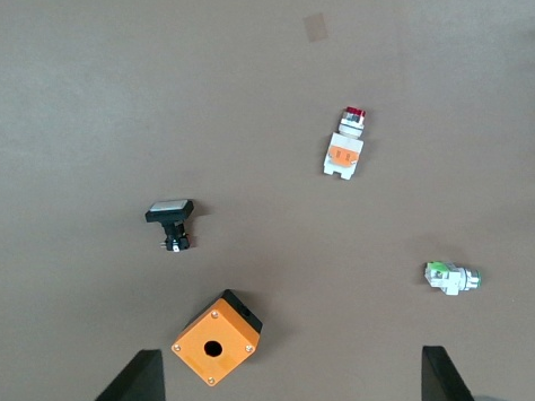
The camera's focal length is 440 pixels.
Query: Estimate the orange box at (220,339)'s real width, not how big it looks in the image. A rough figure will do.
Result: 4 in
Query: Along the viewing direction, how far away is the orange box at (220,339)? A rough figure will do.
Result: 20 in
